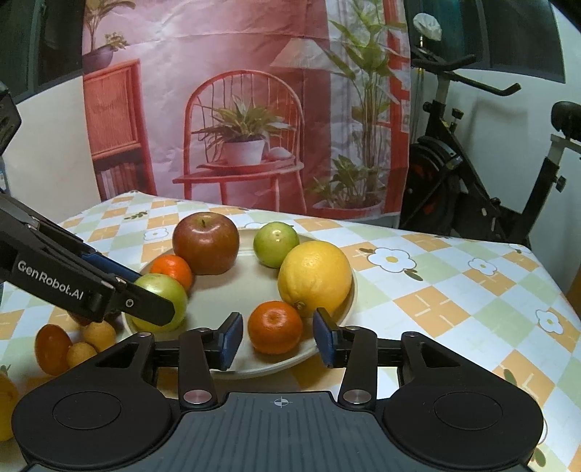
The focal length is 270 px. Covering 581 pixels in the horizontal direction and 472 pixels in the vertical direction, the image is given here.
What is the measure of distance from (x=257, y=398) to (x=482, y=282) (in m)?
0.29

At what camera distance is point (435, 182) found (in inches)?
39.38

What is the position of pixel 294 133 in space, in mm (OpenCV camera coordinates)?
(55, -424, 887)

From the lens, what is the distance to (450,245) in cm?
31.2

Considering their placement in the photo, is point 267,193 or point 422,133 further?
point 422,133

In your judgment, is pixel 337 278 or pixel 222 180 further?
pixel 222 180

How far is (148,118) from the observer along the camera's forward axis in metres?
0.71

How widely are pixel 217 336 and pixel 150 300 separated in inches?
2.96

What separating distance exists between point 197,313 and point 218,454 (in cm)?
18.9

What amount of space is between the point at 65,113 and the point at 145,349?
1.31 metres

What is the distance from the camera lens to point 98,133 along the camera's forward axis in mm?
668

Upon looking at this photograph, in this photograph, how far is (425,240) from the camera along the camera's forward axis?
1.078 ft

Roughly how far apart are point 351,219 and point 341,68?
0.62 metres

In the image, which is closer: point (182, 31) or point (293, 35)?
point (182, 31)

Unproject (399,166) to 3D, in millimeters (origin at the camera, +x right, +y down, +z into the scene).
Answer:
(531, -387, 1058)

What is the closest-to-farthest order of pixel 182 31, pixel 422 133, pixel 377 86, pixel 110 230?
pixel 110 230, pixel 182 31, pixel 377 86, pixel 422 133

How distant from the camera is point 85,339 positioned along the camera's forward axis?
164mm

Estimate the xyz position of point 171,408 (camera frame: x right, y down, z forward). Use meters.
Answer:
(-0.025, 0.036, 0.052)

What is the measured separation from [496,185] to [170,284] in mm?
1360

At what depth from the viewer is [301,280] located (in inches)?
7.24

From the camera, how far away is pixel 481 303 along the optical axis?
0.670ft

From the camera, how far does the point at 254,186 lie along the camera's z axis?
3.070 ft

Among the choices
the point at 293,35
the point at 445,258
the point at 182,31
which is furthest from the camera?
the point at 293,35
